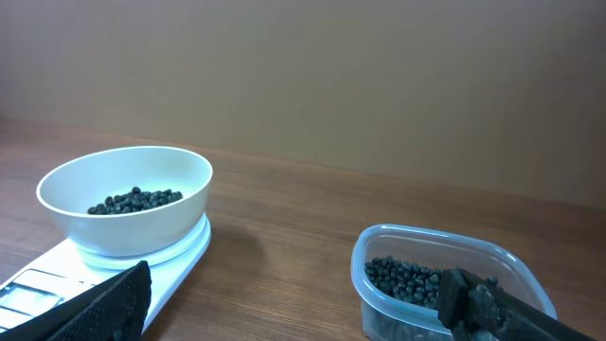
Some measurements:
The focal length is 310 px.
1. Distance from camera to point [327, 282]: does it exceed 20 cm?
yes
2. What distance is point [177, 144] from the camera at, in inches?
27.4 in
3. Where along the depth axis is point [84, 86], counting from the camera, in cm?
69.4 cm
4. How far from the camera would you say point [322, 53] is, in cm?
55.0 cm
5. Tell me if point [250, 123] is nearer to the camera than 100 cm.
yes
